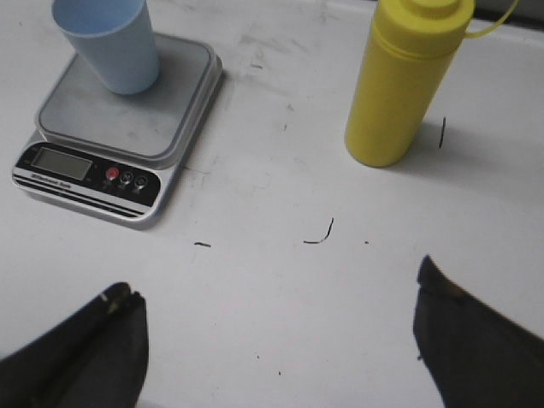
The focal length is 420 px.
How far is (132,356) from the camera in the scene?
0.352 ft

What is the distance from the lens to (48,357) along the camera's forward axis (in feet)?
0.254

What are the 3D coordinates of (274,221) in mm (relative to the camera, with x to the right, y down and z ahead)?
(2, 16, 390)

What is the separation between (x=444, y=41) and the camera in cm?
26.9

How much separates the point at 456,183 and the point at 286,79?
206 millimetres

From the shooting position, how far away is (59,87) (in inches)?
16.26

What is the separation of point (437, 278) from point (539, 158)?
380 millimetres

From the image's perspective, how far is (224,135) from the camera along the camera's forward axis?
0.430 metres

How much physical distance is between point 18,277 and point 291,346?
24.3 centimetres

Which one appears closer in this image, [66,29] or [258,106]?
[66,29]

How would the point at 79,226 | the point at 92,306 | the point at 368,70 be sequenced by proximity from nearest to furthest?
the point at 92,306 < the point at 368,70 < the point at 79,226

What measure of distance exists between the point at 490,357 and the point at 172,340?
0.997 feet

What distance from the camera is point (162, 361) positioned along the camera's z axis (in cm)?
34.0

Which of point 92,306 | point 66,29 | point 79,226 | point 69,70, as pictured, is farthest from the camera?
point 69,70

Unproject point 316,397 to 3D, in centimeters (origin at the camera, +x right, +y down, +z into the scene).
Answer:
(3.4, 14.7, 32.7)

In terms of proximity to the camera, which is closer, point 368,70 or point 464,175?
point 368,70

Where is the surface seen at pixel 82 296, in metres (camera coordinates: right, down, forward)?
(-0.161, 0.079, 0.362)

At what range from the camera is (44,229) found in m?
0.389

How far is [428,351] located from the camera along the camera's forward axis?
0.109 meters

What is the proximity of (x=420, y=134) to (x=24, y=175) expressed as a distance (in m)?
0.383

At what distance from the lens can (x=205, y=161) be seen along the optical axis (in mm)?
418

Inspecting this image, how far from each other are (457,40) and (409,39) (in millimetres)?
33

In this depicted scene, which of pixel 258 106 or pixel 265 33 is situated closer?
pixel 258 106
